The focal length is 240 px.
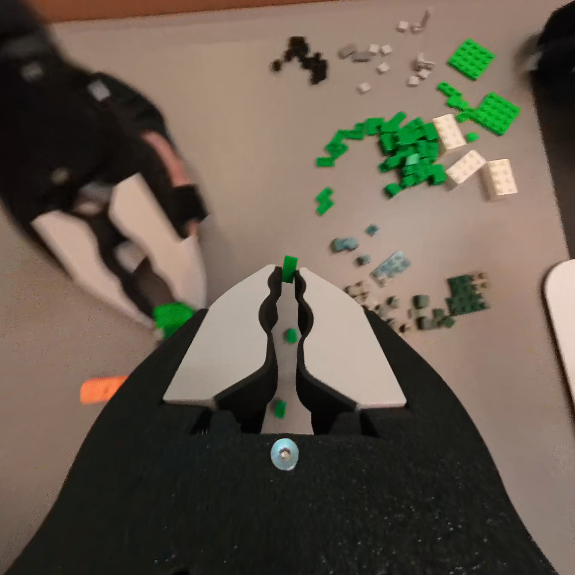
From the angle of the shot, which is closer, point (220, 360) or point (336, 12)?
point (220, 360)

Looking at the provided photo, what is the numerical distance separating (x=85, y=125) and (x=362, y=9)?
0.968 feet

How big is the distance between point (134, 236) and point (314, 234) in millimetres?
137

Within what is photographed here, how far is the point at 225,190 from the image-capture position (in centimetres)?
22.1

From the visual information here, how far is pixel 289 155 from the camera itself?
0.225 m

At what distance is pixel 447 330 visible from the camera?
0.204m

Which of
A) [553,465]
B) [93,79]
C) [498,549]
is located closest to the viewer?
[498,549]

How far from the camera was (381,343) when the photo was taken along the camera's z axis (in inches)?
3.17

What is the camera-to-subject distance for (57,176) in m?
0.126

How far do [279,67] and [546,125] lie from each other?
0.258 metres

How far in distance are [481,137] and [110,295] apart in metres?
0.339

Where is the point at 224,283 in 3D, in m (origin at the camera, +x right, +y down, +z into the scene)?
(-0.055, -0.004, 0.211)

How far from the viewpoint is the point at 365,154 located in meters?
0.225

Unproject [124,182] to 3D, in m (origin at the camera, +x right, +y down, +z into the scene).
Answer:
(-0.088, -0.057, 0.130)

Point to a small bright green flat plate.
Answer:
[289, 269]

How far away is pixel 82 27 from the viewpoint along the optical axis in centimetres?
24.3

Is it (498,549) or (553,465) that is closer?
(498,549)

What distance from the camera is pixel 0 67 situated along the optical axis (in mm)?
107
